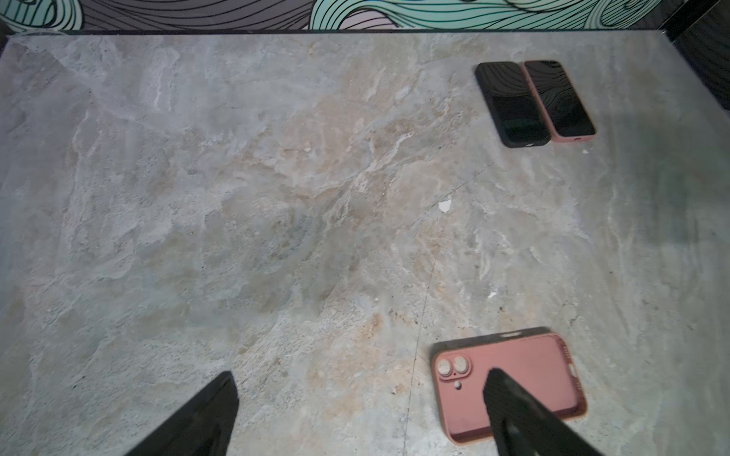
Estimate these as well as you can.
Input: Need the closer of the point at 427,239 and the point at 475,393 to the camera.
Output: The closer one is the point at 475,393.
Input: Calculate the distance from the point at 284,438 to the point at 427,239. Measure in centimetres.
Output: 23.5 cm
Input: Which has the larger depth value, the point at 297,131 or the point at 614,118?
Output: The point at 614,118, by depth.
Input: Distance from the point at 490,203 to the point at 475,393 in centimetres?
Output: It's about 20.9 cm.
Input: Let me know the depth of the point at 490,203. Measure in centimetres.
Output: That's 33.3 cm.
